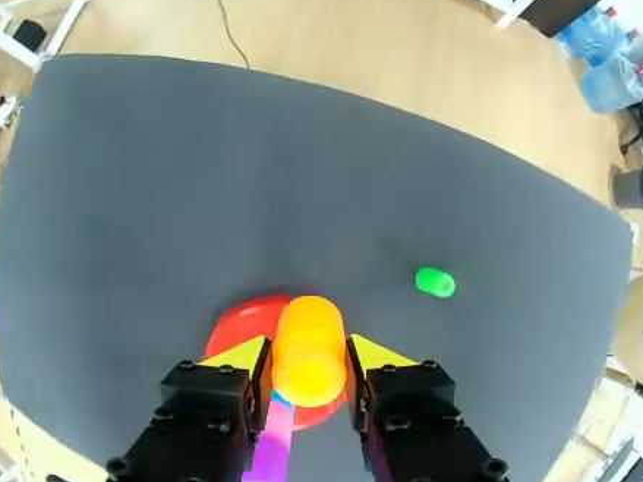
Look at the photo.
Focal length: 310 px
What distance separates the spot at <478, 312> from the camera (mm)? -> 357 mm
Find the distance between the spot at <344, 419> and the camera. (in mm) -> 352 mm
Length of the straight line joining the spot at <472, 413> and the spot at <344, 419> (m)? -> 0.193 m
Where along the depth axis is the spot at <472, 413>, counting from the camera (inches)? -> 14.4 in
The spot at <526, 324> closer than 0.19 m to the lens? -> No
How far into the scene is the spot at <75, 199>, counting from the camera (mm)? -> 316 mm
